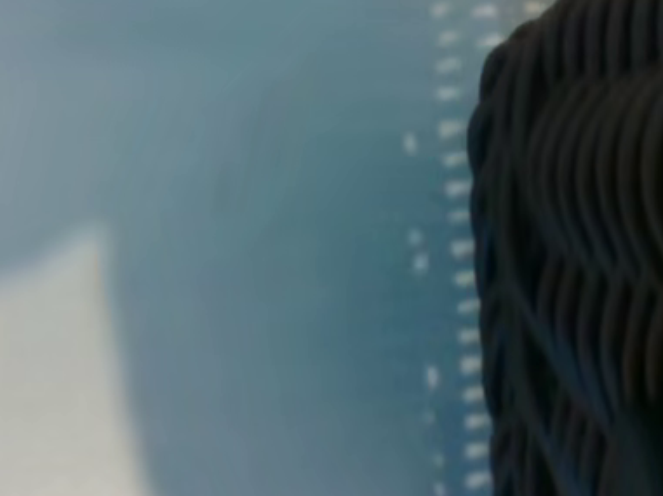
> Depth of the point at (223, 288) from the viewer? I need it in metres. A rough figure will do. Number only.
0.15
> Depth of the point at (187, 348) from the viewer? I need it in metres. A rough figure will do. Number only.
0.15
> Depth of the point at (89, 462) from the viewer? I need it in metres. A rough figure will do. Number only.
0.15
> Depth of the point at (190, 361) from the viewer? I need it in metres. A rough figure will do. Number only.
0.15
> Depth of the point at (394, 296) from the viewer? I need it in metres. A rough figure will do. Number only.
0.16
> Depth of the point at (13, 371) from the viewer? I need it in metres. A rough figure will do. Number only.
0.14
